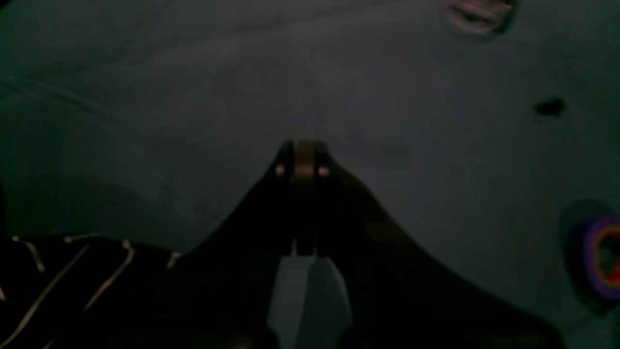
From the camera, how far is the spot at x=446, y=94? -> From the lens, the spot at x=446, y=94 is about 7.8 inches away.
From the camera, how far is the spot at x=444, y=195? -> From the lens, the spot at x=444, y=195 is about 7.0 inches away.
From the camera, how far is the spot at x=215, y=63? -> From the lens, the spot at x=215, y=63 is about 8.3 inches away.
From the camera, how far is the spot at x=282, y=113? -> From the lens, the spot at x=282, y=113 is about 7.8 inches away.
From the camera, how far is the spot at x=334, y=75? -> From the lens, the spot at x=334, y=75 is about 8.0 inches away.
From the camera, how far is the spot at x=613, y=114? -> From the lens, the spot at x=613, y=114 is about 7.4 inches away.
